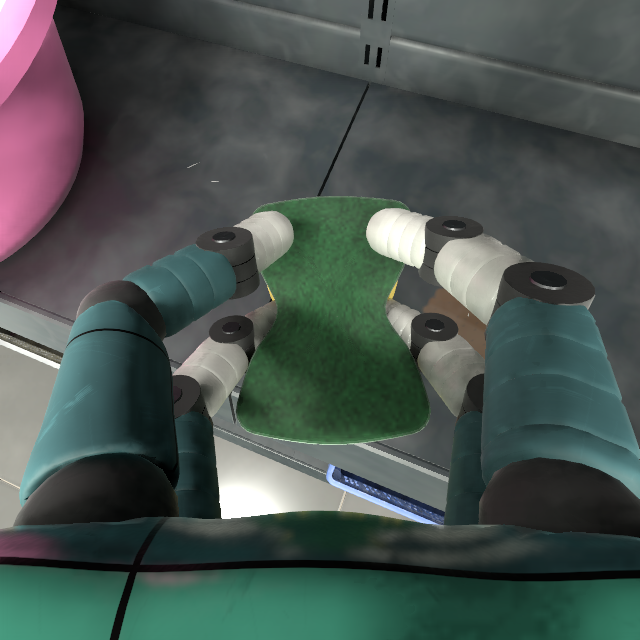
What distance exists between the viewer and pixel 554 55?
0.233 m

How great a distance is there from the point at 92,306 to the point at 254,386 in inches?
2.31

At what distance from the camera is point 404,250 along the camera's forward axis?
110mm

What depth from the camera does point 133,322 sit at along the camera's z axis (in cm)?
7.1

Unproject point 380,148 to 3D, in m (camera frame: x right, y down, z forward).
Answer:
(0.047, -0.132, 0.274)

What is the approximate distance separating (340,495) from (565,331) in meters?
0.933

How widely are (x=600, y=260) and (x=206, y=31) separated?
36.4 centimetres

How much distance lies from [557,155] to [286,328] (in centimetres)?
26.7

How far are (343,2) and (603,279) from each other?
0.856 ft

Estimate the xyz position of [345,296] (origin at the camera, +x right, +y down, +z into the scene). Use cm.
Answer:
(0.9, -0.9, 13.0)

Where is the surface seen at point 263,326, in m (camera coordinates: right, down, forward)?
(-0.021, 0.002, 0.132)

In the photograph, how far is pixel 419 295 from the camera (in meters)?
0.236

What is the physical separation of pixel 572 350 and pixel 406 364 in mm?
65

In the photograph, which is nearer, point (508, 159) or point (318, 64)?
point (508, 159)

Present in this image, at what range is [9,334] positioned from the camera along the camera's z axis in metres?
0.892

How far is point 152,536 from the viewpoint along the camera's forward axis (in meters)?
0.037

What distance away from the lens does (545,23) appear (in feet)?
0.721

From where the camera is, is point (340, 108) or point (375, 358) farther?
point (340, 108)

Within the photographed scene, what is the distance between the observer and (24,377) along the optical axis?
101.0 cm

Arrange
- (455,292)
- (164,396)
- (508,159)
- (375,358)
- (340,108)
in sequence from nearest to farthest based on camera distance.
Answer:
(164,396) < (455,292) < (375,358) < (508,159) < (340,108)

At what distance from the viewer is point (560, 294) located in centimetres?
7.2

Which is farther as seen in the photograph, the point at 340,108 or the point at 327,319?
the point at 340,108

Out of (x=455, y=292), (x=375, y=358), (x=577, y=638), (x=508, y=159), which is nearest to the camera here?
(x=577, y=638)
